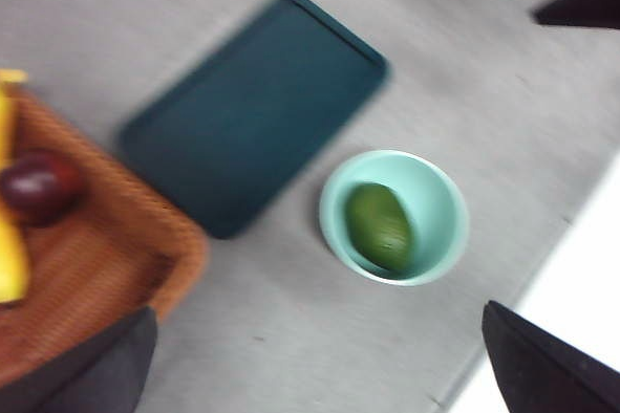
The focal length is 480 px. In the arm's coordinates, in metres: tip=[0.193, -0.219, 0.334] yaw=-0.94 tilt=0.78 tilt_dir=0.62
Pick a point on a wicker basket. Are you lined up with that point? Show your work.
Wicker basket: at (126, 252)
Where the gripper would land if it went straight down: (321, 387)
Gap right in the picture ≈ -0.177 m
Gap up in the picture ≈ 0.116 m
Picture right, in the arm's axes = (cos(yaw), sin(yaw)) = (cos(-0.94), sin(-0.94)) = (0.590, -0.808)
Picture up, in the arm's axes = (-sin(yaw), cos(yaw)) = (0.808, 0.590)
Move = gap right × picture right + gap up × picture up = -0.177 × (0.590, -0.808) + 0.116 × (0.808, 0.590) = (-0.011, 0.211) m
New position = tip + move = (0.193, -0.219) + (-0.011, 0.211) = (0.182, -0.008) m
Distance to move = √((-0.011)² + 0.211²) = 0.211 m
Lined up (within 0.02 m)? 0.211 ≥ 0.02, so no
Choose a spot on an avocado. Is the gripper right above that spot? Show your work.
Avocado: at (378, 225)
Where the gripper would land if it went straight down: (321, 387)
Gap right in the picture ≈ 0.049 m
Gap up in the picture ≈ 0.129 m
Picture right, in the arm's axes = (cos(yaw), sin(yaw)) = (cos(-0.94), sin(-0.94)) = (0.590, -0.808)
Picture up, in the arm's axes = (-sin(yaw), cos(yaw)) = (0.808, 0.590)
Move = gap right × picture right + gap up × picture up = 0.049 × (0.590, -0.808) + 0.129 × (0.808, 0.590) = (0.133, 0.037) m
New position = tip + move = (0.193, -0.219) + (0.133, 0.037) = (0.326, -0.182) m
Distance to move = √(0.133² + 0.037²) = 0.138 m
Lined up (within 0.02 m)? 0.138 ≥ 0.02, so no
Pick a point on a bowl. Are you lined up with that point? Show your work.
Bowl: at (431, 199)
Where the gripper would land if it went straight down: (321, 387)
Gap right in the picture ≈ 0.102 m
Gap up in the picture ≈ 0.161 m
Picture right, in the arm's axes = (cos(yaw), sin(yaw)) = (cos(-0.94), sin(-0.94)) = (0.590, -0.808)
Picture up, in the arm's axes = (-sin(yaw), cos(yaw)) = (0.808, 0.590)
Move = gap right × picture right + gap up × picture up = 0.102 × (0.590, -0.808) + 0.161 × (0.808, 0.590) = (0.190, 0.013) m
New position = tip + move = (0.193, -0.219) + (0.190, 0.013) = (0.383, -0.206) m
Distance to move = √(0.190² + 0.013²) = 0.190 m
Lined up (within 0.02 m)? 0.190 ≥ 0.02, so no
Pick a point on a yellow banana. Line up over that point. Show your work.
Yellow banana: at (2, 264)
Where the gripper would land if it went straight down: (321, 387)
Gap right in the picture ≈ -0.263 m
Gap up in the picture ≈ 0.094 m
Picture right, in the arm's axes = (cos(yaw), sin(yaw)) = (cos(-0.94), sin(-0.94)) = (0.590, -0.808)
Picture up, in the arm's axes = (-sin(yaw), cos(yaw)) = (0.808, 0.590)
Move = gap right × picture right + gap up × picture up = -0.263 × (0.590, -0.808) + 0.094 × (0.808, 0.590) = (-0.079, 0.268) m
New position = tip + move = (0.193, -0.219) + (-0.079, 0.268) = (0.114, 0.049) m
Distance to move = √((-0.079)² + 0.268²) = 0.279 m
Lined up to begin with (within 0.02 m)? 0.279 ≥ 0.02, so no
